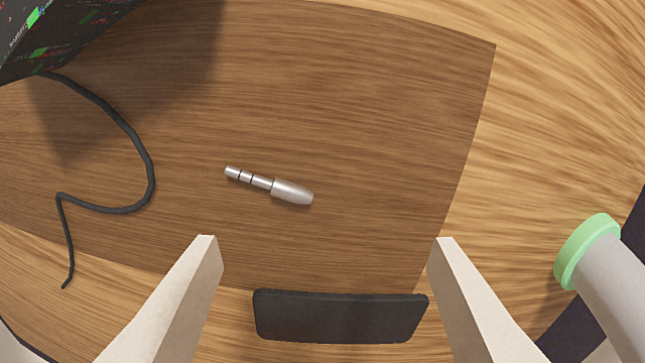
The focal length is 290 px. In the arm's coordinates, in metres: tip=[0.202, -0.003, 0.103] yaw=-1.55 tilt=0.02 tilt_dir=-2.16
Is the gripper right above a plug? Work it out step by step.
Plug: at (276, 187)
Going straight down, the gripper lands at: (323, 155)
Offset right in the picture: about -0.026 m
Offset up in the picture: about -0.014 m
Picture right, in the arm's axes = (cos(yaw), sin(yaw)) = (cos(-1.55), sin(-1.55)) = (0.021, -1.000)
Picture up, in the arm's axes = (-sin(yaw), cos(yaw)) = (1.000, 0.021)
Move = offset right * picture right + offset up * picture up = -0.026 * (0.021, -1.000) + (-0.014) * (1.000, 0.021) = (-0.015, 0.026) m
Goal = tip + move = (0.202, -0.003) + (-0.015, 0.026) = (0.187, 0.023) m
Length of the move = sqrt((-0.015)^2 + 0.026^2) = 0.030 m
Lined up (within 0.02 m)? 0.030 >= 0.02, so no
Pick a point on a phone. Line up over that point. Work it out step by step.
Phone: at (337, 317)
Going straight down, the gripper lands at: (323, 155)
Offset right in the picture: about 0.012 m
Offset up in the picture: about -0.140 m
Picture right, in the arm's axes = (cos(yaw), sin(yaw)) = (cos(-1.55), sin(-1.55)) = (0.021, -1.000)
Picture up, in the arm's axes = (-sin(yaw), cos(yaw)) = (1.000, 0.021)
Move = offset right * picture right + offset up * picture up = 0.012 * (0.021, -1.000) + (-0.140) * (1.000, 0.021) = (-0.140, -0.015) m
Goal = tip + move = (0.202, -0.003) + (-0.140, -0.015) = (0.062, -0.018) m
Length of the move = sqrt((-0.140)^2 + (-0.015)^2) = 0.141 m
Lined up before the move (within 0.02 m)? 0.141 >= 0.02, so no
